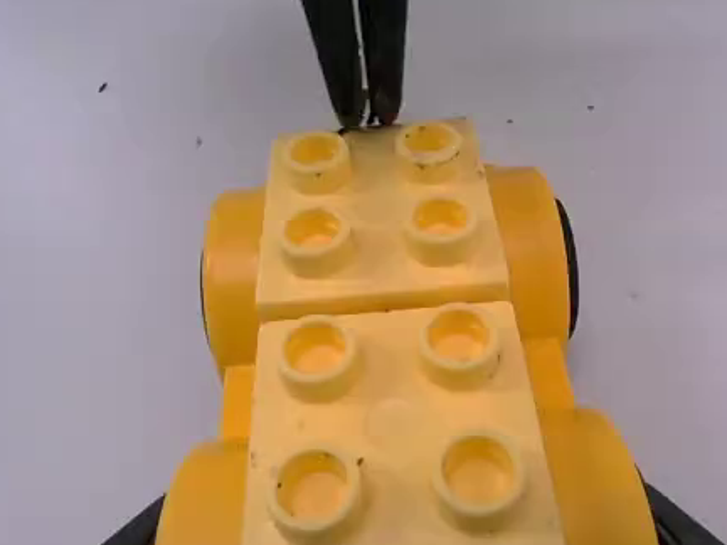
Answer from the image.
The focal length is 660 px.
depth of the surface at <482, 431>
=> It's about 7.1cm away.
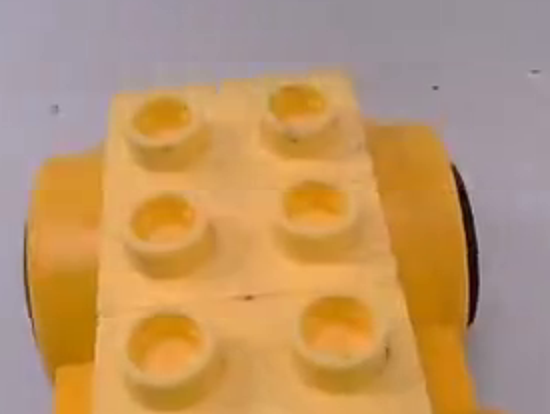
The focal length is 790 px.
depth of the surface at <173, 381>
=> It's about 7.1cm away.
